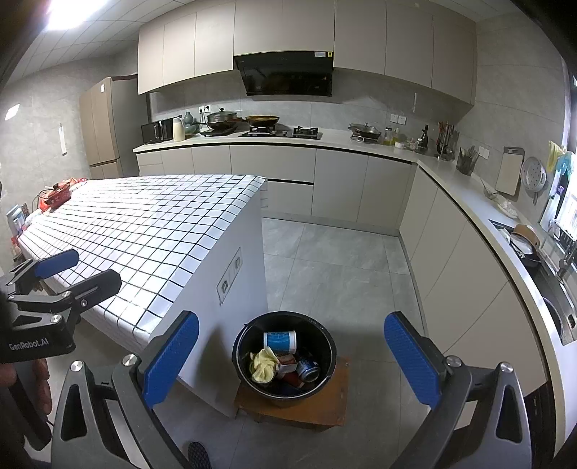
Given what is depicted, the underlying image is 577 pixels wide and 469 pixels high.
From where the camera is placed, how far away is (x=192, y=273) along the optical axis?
40.0 cm

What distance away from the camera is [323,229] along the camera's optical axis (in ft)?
6.700

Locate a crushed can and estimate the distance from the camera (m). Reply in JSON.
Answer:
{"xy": [308, 368], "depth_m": 0.509}

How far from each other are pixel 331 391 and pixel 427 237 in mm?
1194

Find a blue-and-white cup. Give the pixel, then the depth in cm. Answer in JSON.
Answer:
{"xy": [280, 341], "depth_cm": 52.7}

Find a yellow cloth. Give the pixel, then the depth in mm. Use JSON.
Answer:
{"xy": [263, 364], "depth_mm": 490}

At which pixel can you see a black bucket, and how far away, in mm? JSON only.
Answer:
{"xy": [326, 343], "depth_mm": 497}

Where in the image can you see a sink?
(552,289)

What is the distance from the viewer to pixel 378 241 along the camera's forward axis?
192.7cm

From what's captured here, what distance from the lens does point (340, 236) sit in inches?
77.43

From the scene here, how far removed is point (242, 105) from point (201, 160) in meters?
0.765

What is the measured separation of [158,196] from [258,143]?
4.215 feet

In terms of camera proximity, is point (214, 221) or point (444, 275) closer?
point (214, 221)

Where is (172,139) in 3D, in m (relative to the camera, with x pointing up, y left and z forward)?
(1.218, 1.319, 1.984)

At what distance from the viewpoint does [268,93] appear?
1.808 meters

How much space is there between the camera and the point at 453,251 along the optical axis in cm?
95.4

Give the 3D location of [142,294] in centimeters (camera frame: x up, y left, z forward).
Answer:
(-8.4, 27.3, 33.4)

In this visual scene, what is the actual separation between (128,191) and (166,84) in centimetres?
183.3

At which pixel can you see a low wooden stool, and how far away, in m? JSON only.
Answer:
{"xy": [325, 400], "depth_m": 0.556}

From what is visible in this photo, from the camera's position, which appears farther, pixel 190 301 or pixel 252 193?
pixel 252 193

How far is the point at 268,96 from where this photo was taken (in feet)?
6.118

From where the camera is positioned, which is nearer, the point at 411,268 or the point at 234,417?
the point at 234,417

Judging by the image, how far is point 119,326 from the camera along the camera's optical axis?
279 mm
